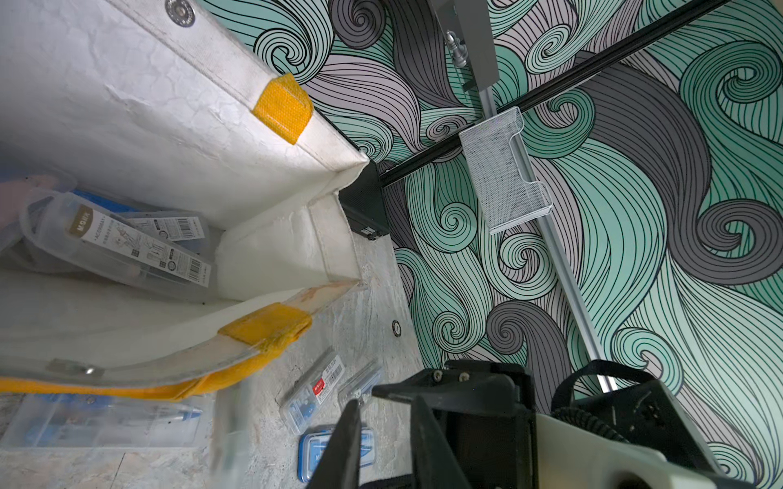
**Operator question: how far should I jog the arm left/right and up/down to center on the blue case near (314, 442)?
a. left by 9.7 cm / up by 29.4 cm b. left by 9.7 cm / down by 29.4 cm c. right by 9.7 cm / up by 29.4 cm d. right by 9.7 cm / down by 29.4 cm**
b.

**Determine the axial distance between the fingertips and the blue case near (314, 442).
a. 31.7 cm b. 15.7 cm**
b.

